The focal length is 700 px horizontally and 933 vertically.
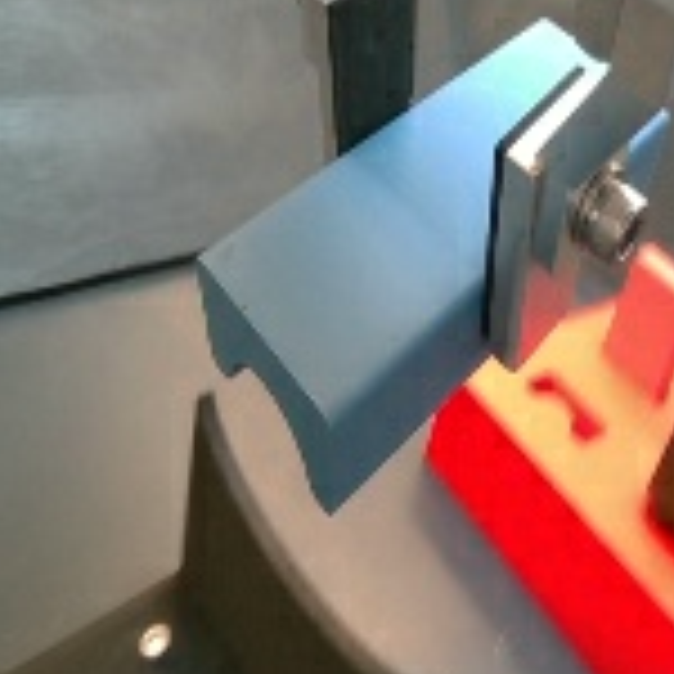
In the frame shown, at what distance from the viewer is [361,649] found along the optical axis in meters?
0.220

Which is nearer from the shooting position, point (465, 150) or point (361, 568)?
point (465, 150)

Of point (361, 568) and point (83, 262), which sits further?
point (83, 262)

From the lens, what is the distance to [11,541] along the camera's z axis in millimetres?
296

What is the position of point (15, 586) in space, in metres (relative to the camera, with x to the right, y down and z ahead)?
(-0.124, 0.073, 0.283)

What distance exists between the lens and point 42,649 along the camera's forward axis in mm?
267

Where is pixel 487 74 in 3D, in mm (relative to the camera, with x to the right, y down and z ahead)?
(33, -43, 153)

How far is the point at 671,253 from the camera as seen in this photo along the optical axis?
0.543m

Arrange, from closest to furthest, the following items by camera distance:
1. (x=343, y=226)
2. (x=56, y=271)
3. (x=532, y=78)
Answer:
(x=343, y=226) < (x=532, y=78) < (x=56, y=271)

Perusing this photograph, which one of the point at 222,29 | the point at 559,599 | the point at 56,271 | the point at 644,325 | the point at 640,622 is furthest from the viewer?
the point at 222,29

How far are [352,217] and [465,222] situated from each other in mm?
21

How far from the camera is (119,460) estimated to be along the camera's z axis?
33.7 centimetres

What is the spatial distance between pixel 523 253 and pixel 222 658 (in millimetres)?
204

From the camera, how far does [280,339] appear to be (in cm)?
11.6

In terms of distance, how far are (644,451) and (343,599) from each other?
0.165 m

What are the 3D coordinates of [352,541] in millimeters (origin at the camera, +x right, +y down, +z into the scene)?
(8, 74, 334)

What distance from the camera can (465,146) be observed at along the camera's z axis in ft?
0.460

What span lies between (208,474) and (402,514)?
0.126 meters

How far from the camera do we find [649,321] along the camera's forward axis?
14.74 inches

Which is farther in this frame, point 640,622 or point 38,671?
point 640,622

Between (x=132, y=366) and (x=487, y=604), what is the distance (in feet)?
0.675

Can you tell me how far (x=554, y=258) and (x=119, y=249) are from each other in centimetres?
35.4

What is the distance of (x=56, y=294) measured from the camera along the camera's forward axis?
40.8cm
